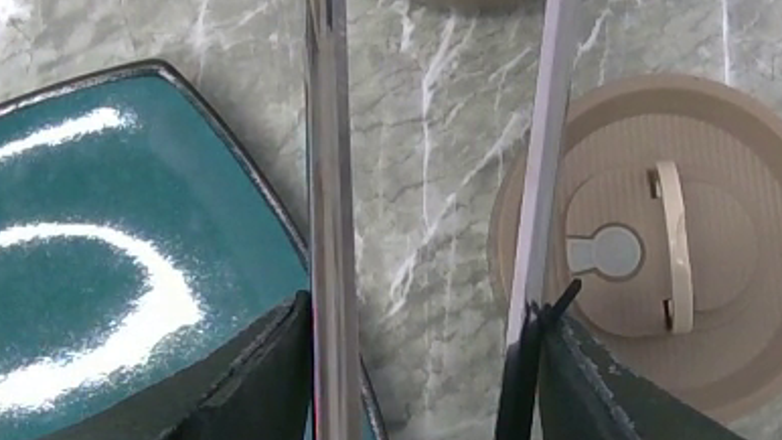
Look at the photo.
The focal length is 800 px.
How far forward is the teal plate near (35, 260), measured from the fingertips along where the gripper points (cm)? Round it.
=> Roughly 6 cm ahead of the tips.
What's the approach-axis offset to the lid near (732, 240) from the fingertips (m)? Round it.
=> Approx. 0.08 m.
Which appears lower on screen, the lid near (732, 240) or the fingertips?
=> In the picture, the fingertips appear lower than the lid near (732, 240).
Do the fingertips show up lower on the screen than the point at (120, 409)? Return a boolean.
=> False.
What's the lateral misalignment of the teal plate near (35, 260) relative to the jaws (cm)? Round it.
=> About 12 cm left, I think.
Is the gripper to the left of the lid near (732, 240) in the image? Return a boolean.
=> true
